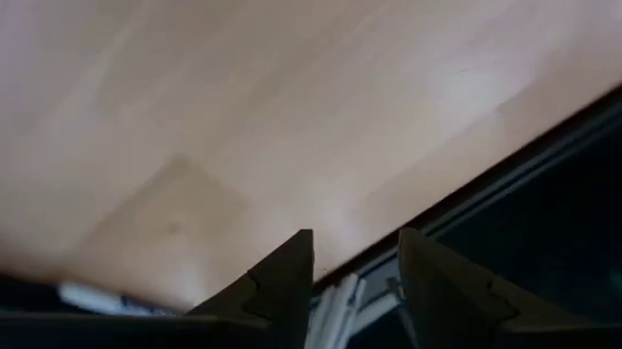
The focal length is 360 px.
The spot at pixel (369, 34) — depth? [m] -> ~0.16m
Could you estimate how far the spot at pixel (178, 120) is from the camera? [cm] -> ~16cm
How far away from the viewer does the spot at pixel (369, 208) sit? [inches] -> ~9in
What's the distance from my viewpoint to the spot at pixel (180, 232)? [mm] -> ~202mm
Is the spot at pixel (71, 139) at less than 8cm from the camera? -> nope
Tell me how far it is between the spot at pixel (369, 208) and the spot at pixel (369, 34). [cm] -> ~12cm
